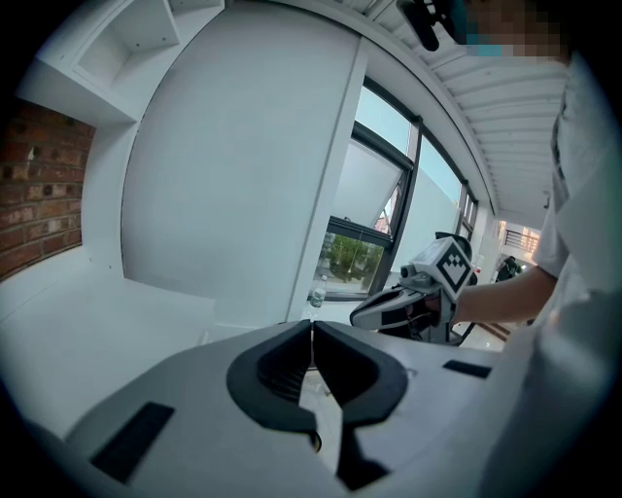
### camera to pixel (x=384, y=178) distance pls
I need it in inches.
~51.0 in

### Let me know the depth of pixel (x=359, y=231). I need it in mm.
~1179 mm

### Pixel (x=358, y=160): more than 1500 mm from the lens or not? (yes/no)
no

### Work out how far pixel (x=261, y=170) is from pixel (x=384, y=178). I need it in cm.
~120.5 cm

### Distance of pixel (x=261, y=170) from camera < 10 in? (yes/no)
no

